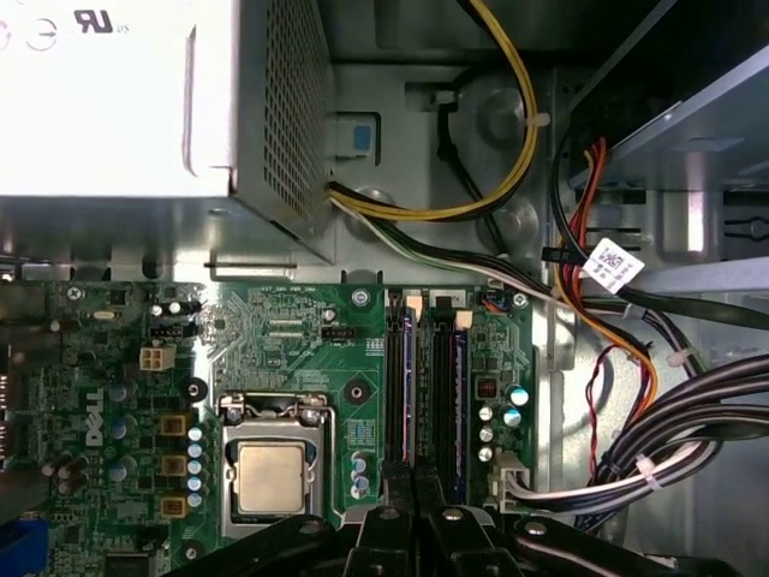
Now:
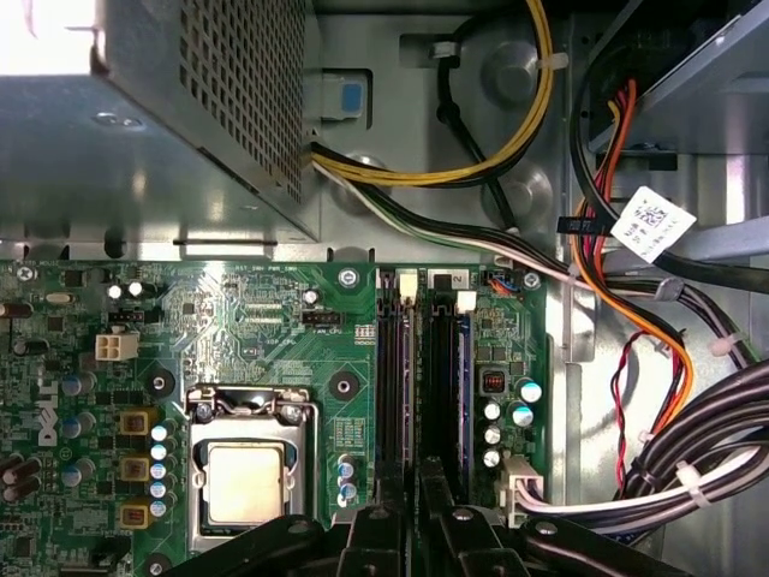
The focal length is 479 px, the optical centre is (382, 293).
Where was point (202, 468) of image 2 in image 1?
[233, 464]
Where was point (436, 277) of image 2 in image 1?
[438, 298]
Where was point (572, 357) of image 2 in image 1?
[555, 366]
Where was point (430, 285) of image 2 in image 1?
[432, 304]
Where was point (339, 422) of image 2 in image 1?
[352, 423]
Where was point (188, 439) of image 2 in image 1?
[219, 439]
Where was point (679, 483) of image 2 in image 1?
[638, 472]
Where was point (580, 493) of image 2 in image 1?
[562, 481]
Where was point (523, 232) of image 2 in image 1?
[512, 257]
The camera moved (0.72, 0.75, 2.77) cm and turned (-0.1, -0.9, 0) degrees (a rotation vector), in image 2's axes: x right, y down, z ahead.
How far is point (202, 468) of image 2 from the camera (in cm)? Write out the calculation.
In image 1: (233, 464)
Lens distortion: small
Corrected for the turn = (233, 464) rotated by (0.1, 0.9, 0) degrees = (241, 462)
Shift in x = 241 - 202 = 39 px
Pixels from centre = 241 - 382 = -141 px
Depth = (focal length * move right - pixels from centre * move ahead) / shift = (479 * 0.72 - (-141) * 2.77) / 39 = (344.88 - (-390.57)) / 39 = 735.45 / 39 = 18.9 cm
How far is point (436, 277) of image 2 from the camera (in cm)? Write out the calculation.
In image 1: (438, 298)
Lens distortion: small
Corrected for the turn = (438, 298) rotated by (0.1, 0.9, 0) degrees = (446, 297)
Shift in y = 297 - 277 = 20 px
Pixels from centre = 297 - 293 = 4 px
Depth = (focal length * move down - pixels from centre * move ahead) / shift = (479 * 0.75 - 4 * 2.77) / 20 = (359.25 - 11.08) / 20 = 348.17 / 20 = 17.4 cm
